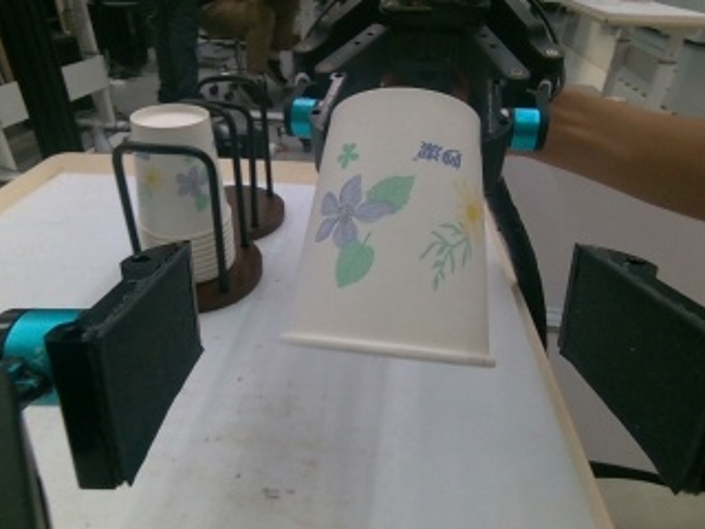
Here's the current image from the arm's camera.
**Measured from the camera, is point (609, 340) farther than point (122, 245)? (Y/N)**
N.

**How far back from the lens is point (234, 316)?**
36.3 centimetres.

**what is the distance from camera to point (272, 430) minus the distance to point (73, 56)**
-210.9 centimetres.

